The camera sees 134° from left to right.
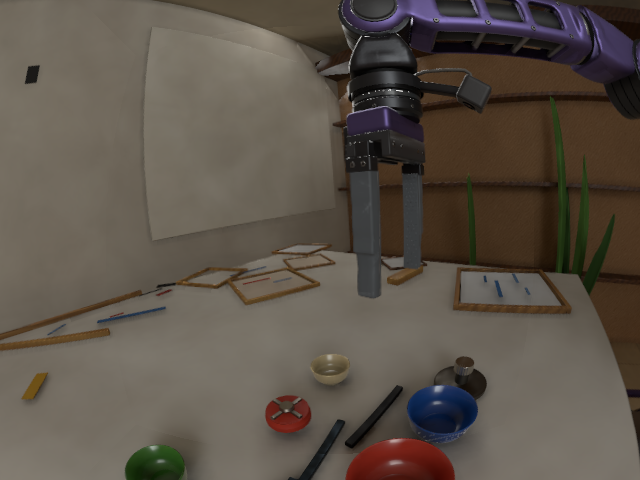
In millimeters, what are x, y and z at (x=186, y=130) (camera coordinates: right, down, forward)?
(-753, -618, 1329)

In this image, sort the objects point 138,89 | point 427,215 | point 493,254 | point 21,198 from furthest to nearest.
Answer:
point 427,215, point 493,254, point 138,89, point 21,198

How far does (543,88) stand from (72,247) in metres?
2.93

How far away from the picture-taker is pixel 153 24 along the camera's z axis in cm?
103.6

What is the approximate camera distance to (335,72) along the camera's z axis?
6.874 feet

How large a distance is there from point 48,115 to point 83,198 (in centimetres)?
47.8

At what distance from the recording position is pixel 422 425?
331 millimetres

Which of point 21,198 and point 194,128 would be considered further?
point 194,128

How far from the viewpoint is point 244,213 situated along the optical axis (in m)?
1.68

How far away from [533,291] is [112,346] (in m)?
1.32

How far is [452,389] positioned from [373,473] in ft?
0.60

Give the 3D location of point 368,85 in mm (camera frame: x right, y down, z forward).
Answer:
(39, -124, 193)

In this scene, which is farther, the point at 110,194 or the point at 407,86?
the point at 110,194

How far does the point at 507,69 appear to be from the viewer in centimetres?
134.9

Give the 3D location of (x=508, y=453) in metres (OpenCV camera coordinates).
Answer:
(0.265, 0.300, 0.233)

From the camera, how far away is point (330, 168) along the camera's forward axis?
2293 millimetres

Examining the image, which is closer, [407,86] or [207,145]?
[407,86]

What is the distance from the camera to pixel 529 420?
0.900 feet

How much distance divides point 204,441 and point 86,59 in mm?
1686

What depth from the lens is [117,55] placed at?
0.94 meters

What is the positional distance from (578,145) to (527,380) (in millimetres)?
1781

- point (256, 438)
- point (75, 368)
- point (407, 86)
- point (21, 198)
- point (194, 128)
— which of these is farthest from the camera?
point (194, 128)

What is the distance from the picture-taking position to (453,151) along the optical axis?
5.878 feet
